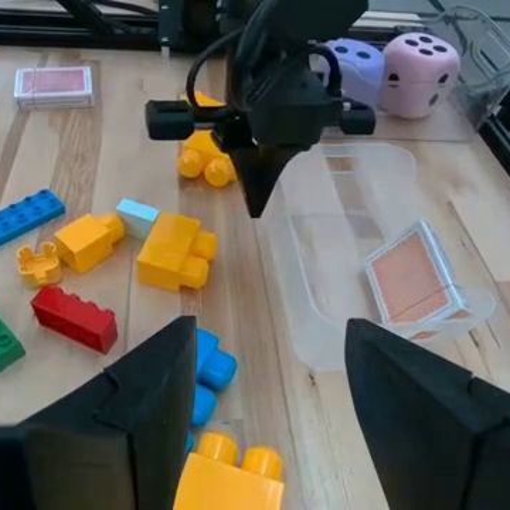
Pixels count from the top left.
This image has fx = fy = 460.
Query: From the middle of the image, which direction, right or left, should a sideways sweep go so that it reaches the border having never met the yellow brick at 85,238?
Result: right
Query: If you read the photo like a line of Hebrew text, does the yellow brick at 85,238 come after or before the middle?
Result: after
